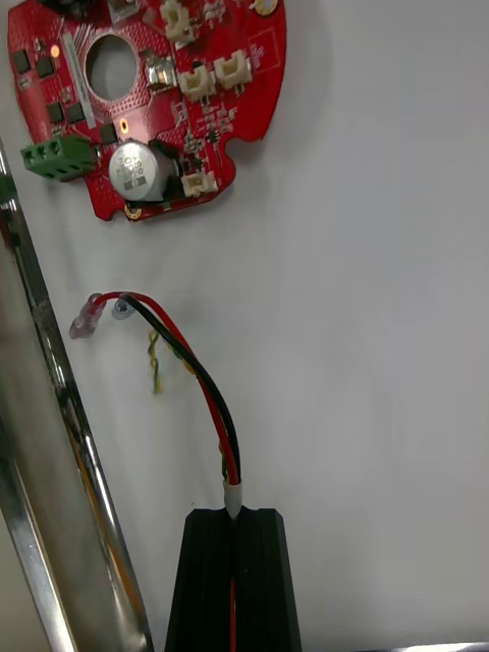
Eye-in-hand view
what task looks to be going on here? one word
Wiring

What's the depth of the round circuit board at (143, 93) in this frame, in mm? Number only.
120

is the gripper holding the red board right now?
No, the red board is away from the gripper jaws.

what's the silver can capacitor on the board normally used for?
It stores charge and smooths out the supply voltage.

In the actual world, the point at (415, 75) is how far from the round circuit board at (143, 93), in mm? Number only.
82

How far back from the lens is the point at (93, 221), in mm? Number only.
140

